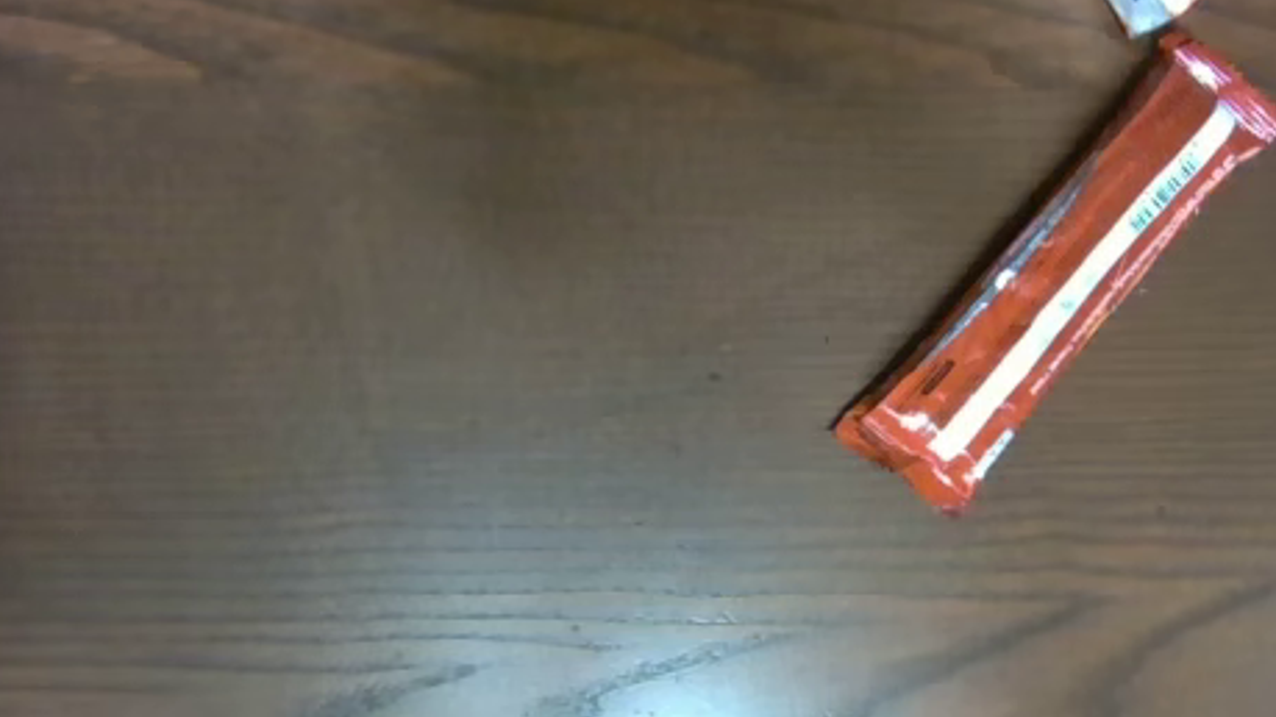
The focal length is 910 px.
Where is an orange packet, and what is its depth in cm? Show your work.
Location: (941, 415)
Edges: (896, 470), (1236, 70)
Apparent span = sqrt((1236 - 896)^2 + (470 - 70)^2) = 525 px
Actual span ≈ 17.2 cm
Depth = focal length * actual span / apparent span = 910 * 17.2 / 525 = 29.8 cm
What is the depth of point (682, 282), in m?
0.290
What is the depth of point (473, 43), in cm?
26.8
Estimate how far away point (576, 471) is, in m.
0.289
